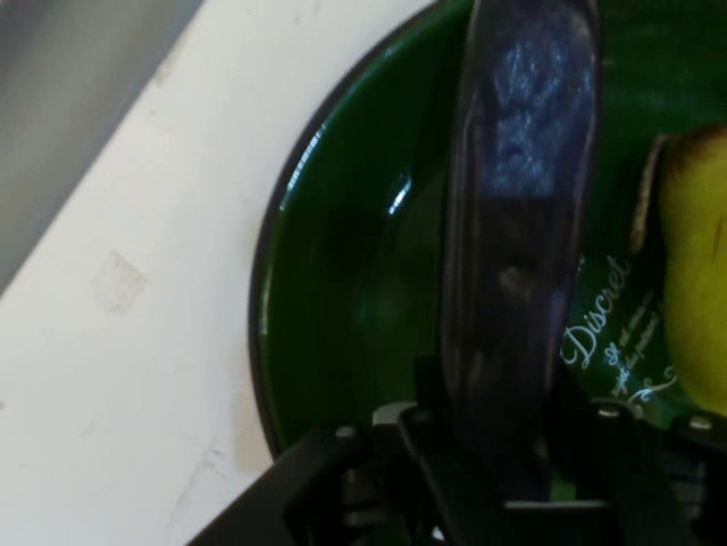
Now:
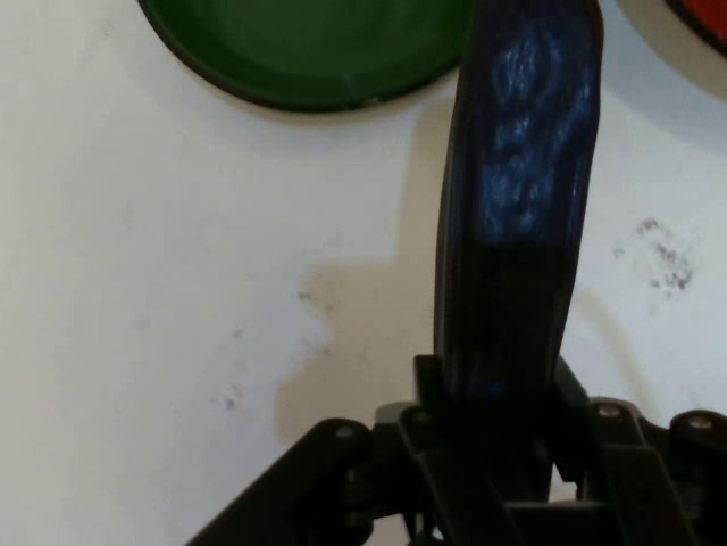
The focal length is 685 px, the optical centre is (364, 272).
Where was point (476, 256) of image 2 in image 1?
moved
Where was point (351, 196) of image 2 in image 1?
out of view
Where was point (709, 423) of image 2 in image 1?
on the gripper
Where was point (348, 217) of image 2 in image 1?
out of view
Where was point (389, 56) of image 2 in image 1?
out of view
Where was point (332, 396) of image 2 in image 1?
out of view
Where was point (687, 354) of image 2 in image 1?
out of view
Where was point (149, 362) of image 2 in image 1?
out of view
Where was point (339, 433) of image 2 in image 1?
on the gripper
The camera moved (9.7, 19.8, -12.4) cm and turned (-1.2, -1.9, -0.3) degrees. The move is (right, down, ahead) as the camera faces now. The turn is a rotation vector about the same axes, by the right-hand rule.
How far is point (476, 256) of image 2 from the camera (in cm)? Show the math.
Match in image 1: it moved, so can't triangulate
Depth by eye ≈ 14.7 cm
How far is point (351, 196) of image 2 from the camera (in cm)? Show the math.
Match in image 1: out of view, so can't triangulate
Depth by eye ≈ 34.5 cm
